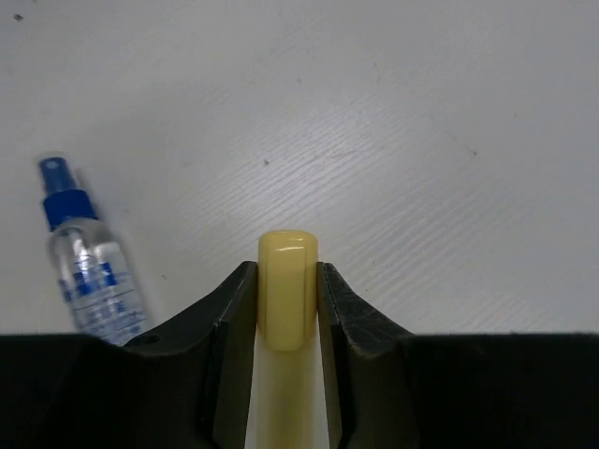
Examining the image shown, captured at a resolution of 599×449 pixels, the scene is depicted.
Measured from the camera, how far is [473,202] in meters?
0.213

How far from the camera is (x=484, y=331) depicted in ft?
0.664

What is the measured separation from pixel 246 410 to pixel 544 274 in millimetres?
186

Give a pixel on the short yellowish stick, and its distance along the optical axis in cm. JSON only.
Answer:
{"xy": [287, 304], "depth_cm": 13.0}

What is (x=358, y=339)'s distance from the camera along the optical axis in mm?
72

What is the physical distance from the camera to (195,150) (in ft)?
0.705

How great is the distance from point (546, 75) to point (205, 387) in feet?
0.864

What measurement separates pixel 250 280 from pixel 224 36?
17.5 centimetres

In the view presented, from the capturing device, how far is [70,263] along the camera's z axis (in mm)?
182

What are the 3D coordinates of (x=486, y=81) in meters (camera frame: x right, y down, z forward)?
(0.113, -0.091, 0.223)

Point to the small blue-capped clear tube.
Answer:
[89, 267]

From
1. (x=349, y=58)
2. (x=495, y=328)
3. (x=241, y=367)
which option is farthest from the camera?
(x=349, y=58)

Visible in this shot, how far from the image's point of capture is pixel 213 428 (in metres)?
0.074

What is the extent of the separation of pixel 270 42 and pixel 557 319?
23.4 centimetres

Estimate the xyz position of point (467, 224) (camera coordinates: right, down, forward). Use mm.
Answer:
(96, -3, 211)

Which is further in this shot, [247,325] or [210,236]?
[210,236]

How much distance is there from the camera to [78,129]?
21.6 centimetres

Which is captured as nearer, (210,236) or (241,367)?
(241,367)

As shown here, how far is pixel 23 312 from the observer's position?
0.659 feet
